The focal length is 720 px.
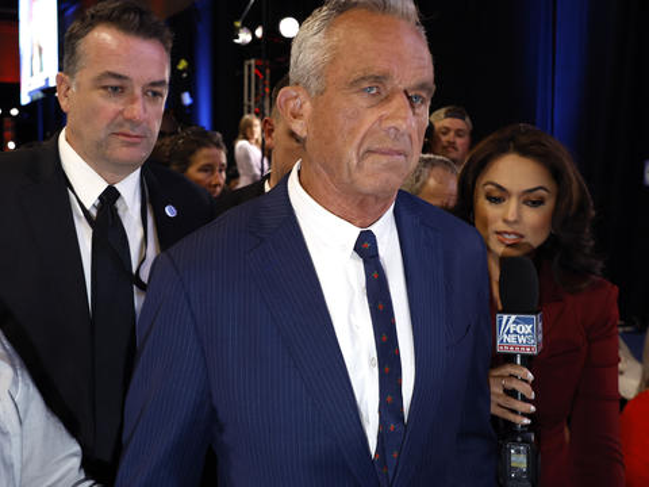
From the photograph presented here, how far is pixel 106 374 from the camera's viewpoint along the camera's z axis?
1634 millimetres

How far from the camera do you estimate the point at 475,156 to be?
2.31 meters

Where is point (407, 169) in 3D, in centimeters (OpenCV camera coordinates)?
(16, -14, 139)

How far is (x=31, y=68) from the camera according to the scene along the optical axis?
7959mm

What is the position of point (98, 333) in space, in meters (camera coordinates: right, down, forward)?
(-0.52, 0.21, 1.65)

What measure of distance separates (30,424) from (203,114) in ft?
36.9

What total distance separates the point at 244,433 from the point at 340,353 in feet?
0.74

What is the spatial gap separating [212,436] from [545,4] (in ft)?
20.0

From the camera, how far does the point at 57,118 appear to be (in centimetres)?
1402

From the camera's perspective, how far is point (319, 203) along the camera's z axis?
1442mm

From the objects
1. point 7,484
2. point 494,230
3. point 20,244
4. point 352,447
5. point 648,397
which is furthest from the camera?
point 648,397

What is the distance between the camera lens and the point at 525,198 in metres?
2.19

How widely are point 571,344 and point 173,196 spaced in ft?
3.93

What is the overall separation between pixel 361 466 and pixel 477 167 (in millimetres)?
1270

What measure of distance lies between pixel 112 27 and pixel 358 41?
0.81 meters

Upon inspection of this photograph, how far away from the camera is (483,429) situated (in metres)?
1.55

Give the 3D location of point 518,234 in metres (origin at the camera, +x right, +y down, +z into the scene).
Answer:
(0.58, -0.03, 2.15)

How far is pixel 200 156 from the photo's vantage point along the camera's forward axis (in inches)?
172

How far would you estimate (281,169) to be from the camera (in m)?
2.69

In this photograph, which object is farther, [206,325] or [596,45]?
[596,45]

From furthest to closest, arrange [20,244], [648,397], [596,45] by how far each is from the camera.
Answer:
1. [596,45]
2. [648,397]
3. [20,244]

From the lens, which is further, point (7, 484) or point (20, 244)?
point (20, 244)

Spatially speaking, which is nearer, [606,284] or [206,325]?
[206,325]
